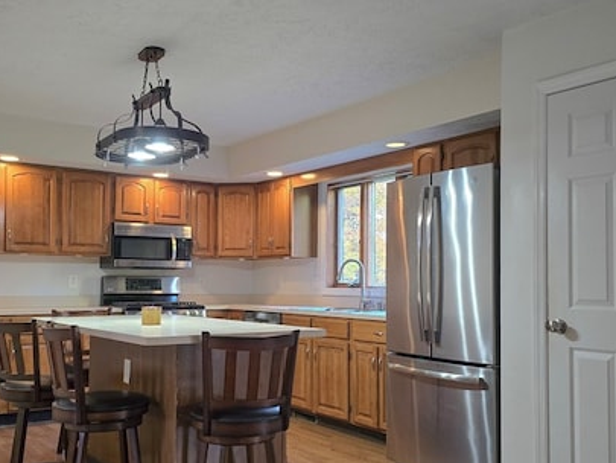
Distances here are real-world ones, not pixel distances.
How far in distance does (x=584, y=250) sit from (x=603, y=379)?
59 cm

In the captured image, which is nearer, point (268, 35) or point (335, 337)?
point (268, 35)

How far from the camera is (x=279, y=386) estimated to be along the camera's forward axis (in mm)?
2697

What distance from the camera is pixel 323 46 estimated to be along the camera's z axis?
3615 millimetres

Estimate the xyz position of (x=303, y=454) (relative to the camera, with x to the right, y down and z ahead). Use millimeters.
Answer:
(-31, 1471, 4130)

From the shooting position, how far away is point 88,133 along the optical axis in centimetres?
552

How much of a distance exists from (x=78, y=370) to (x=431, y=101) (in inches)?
106

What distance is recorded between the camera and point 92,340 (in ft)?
12.4

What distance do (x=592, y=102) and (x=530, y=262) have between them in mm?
808

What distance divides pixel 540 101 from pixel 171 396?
2.30 meters

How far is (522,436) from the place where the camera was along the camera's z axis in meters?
3.17

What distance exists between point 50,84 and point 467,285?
9.88 feet

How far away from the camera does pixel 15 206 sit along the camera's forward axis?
17.4 feet

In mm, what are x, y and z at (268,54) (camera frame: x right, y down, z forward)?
(-232, -1031, 3737)

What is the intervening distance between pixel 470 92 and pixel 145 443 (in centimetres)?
267

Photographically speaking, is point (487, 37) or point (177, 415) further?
point (487, 37)

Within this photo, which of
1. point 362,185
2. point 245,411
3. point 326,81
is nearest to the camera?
point 245,411

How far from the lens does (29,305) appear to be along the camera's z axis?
5523 mm

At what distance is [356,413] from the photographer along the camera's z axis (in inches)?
180

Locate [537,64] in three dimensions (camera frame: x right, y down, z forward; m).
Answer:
(1.15, -0.84, 3.25)

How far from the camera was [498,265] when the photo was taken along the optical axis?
3.43m

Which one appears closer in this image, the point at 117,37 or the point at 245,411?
the point at 245,411

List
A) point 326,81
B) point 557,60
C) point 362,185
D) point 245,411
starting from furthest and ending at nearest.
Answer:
point 362,185, point 326,81, point 557,60, point 245,411
